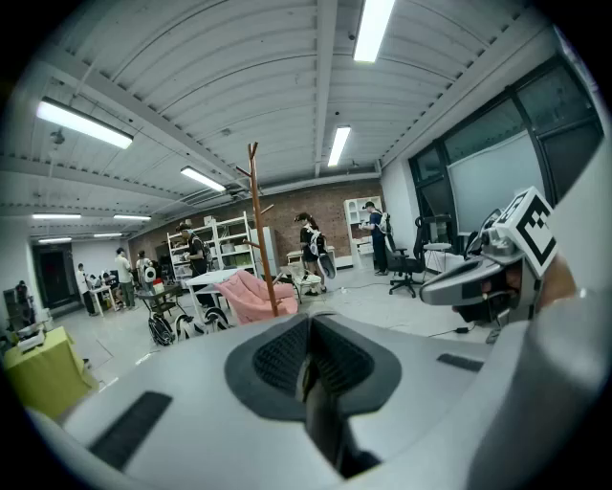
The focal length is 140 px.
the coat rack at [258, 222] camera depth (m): 0.69
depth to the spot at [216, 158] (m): 2.12
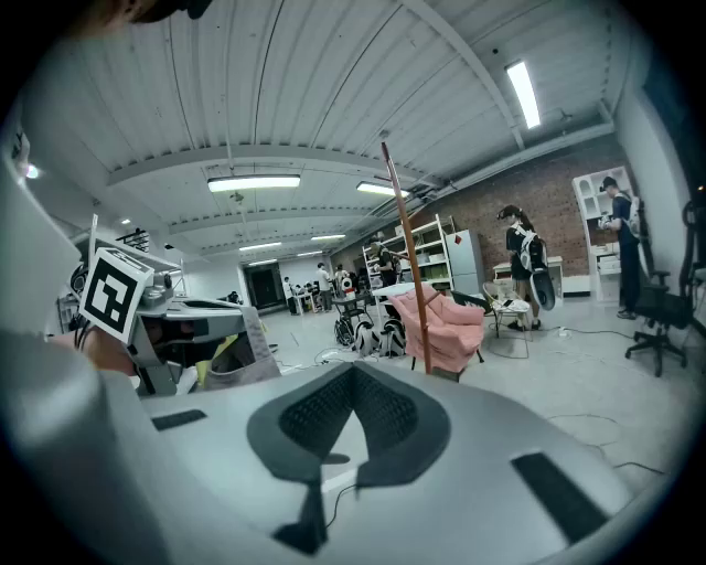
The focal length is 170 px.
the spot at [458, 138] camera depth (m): 1.80
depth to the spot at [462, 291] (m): 2.92
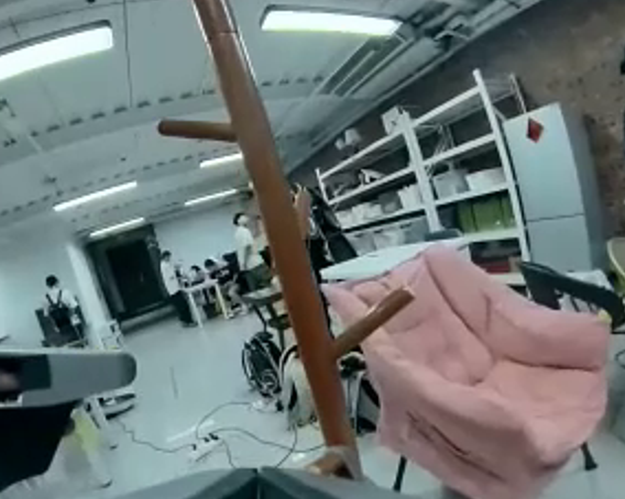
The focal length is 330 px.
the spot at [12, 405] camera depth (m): 0.12
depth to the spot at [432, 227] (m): 3.41
